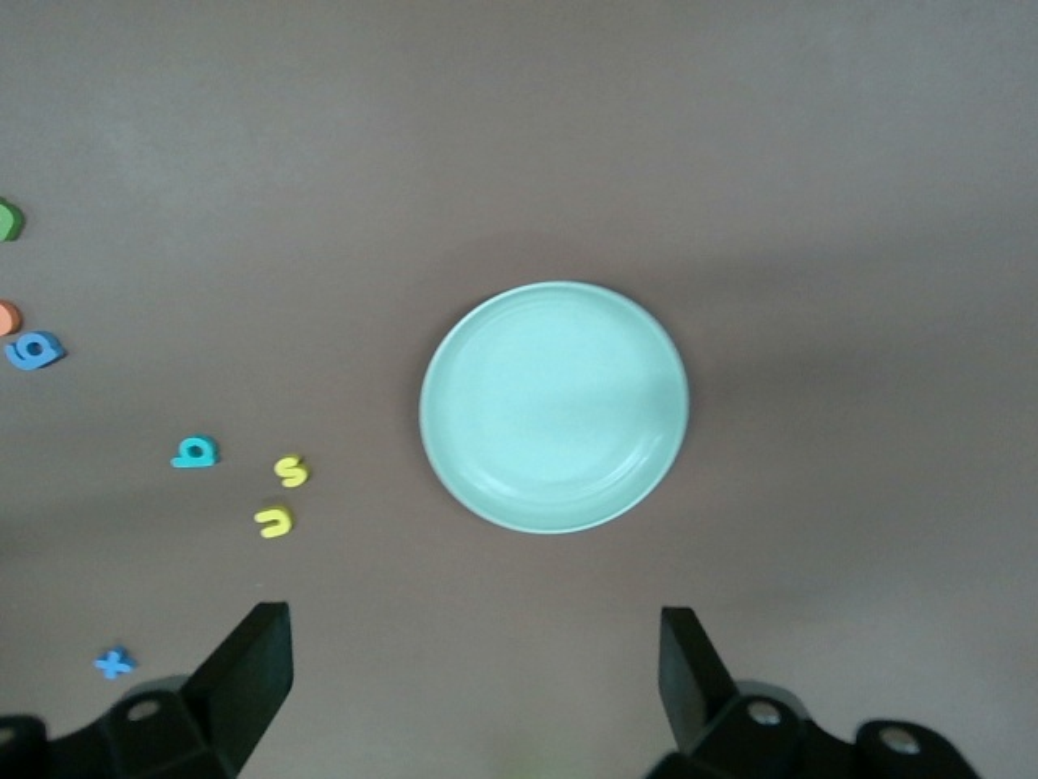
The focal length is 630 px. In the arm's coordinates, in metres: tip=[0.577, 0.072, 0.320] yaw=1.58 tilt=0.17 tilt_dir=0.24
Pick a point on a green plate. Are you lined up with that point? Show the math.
Green plate: at (553, 406)
Where the gripper would land: (487, 353)
Error right in the picture ~ 0.051 m
Error up in the picture ~ -0.043 m
Picture right, in the arm's axes = (cos(yaw), sin(yaw)) = (cos(1.58), sin(1.58)) = (-0.009, 1.000)
Picture up, in the arm's axes = (-sin(yaw), cos(yaw)) = (-1.000, -0.009)
Move = error right * picture right + error up * picture up = 0.051 * (-0.009, 1.000) + (-0.043) * (-1.000, -0.009) = (0.043, 0.051) m
Target = tip + move = (0.577, 0.072) + (0.043, 0.051) = (0.620, 0.123) m
Length of the move = sqrt(0.043**2 + 0.051**2) = 0.067 m
Lined up (within 0.02 m)? 0.067 >= 0.02, so no
